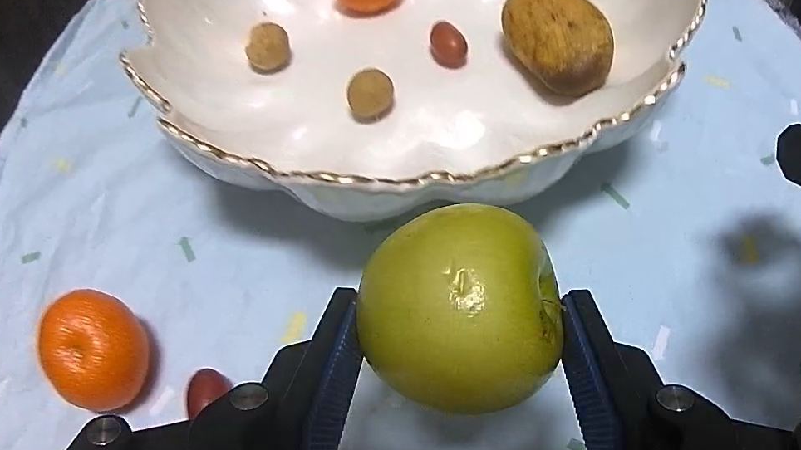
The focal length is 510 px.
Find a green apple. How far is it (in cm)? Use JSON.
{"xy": [459, 310], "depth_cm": 9.0}
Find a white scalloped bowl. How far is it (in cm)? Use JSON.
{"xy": [434, 181], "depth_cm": 15.3}
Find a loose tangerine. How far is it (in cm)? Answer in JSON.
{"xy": [94, 361], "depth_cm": 13.6}
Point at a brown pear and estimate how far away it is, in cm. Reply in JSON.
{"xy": [557, 37], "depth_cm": 23.3}
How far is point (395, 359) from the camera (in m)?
0.092
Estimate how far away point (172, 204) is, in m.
0.217
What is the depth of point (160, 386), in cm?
16.0
